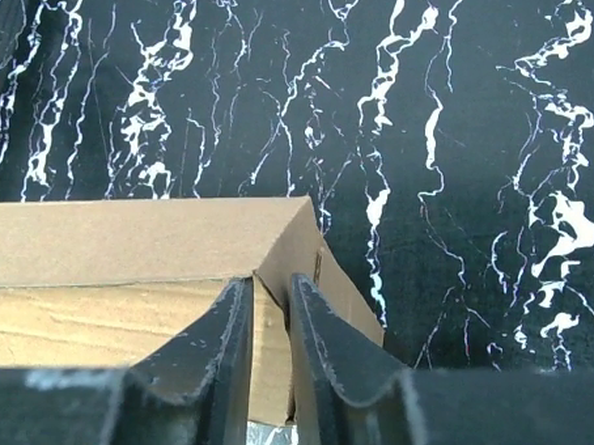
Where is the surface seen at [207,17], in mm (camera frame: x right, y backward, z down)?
(-84, -471, -191)

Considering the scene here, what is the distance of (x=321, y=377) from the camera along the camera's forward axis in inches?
3.02

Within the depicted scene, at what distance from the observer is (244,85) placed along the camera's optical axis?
43.5cm

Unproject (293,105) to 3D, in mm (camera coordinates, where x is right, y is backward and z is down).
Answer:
(-3, -415, -95)

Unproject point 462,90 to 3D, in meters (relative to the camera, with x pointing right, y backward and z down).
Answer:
(0.121, -0.379, -0.097)

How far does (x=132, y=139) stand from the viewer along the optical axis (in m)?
0.449

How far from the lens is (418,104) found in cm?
38.5

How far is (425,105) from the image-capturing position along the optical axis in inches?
15.09

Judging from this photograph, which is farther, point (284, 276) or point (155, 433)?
point (284, 276)

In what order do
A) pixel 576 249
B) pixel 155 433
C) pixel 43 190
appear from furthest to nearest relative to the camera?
pixel 43 190, pixel 576 249, pixel 155 433

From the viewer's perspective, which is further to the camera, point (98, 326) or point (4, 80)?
point (4, 80)

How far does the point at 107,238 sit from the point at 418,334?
0.219 metres

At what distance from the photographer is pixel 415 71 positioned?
1.293 feet

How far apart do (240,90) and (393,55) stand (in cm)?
12.9

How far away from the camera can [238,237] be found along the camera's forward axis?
0.168 meters

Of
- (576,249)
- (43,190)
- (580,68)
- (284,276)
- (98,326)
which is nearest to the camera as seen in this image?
(284,276)

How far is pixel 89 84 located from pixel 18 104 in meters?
0.085

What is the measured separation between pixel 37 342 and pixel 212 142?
0.847 ft

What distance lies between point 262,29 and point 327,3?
6.1 cm

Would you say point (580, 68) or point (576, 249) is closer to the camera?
point (576, 249)

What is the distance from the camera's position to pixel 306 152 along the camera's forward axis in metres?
0.398

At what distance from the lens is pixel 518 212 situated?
0.341 m

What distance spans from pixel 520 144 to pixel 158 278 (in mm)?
286
